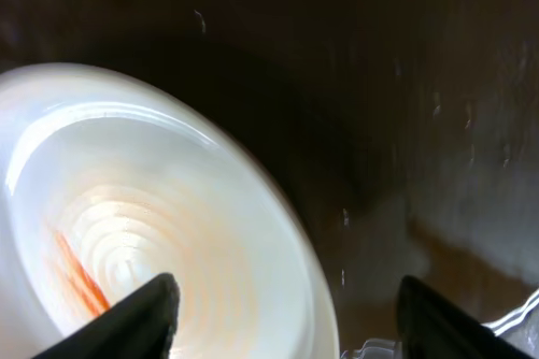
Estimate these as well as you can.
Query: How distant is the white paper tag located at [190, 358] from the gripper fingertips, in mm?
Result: I don't see any white paper tag in this image.
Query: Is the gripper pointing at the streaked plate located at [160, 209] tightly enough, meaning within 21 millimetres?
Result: No.
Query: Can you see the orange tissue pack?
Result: No.
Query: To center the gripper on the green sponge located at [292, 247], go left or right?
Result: I'd need a view that shows the green sponge, and this one doesn't.
